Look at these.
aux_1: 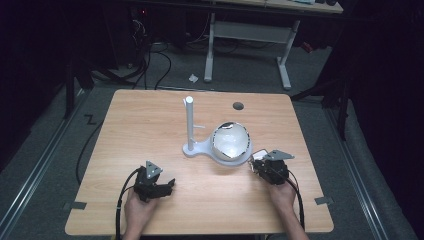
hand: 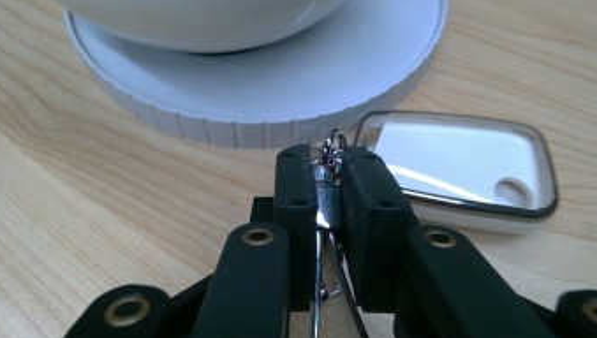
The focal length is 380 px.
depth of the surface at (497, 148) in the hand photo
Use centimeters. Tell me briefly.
About 13.2 centimeters from the camera.
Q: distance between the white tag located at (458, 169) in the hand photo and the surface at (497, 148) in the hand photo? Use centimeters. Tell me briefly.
About 1.7 centimeters.
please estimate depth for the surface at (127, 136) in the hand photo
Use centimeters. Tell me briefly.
14.3 centimeters from the camera.
